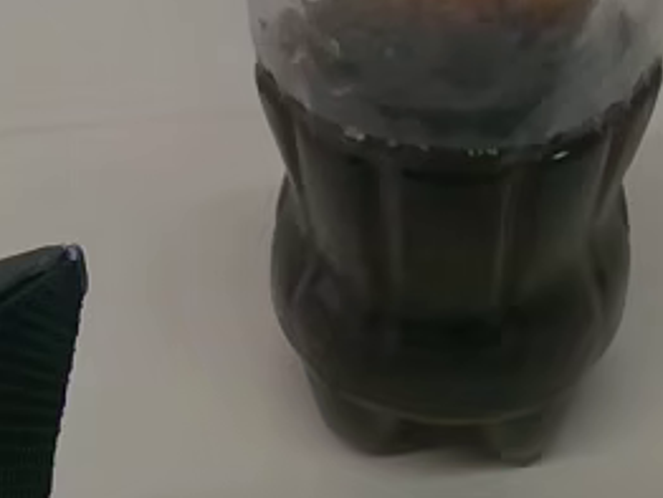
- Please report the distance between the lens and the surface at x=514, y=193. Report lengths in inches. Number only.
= 5.3
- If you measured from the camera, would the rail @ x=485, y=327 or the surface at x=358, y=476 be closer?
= Not in the image.
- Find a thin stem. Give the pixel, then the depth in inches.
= Not in this picture.
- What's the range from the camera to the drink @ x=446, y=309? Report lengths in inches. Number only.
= 6.2
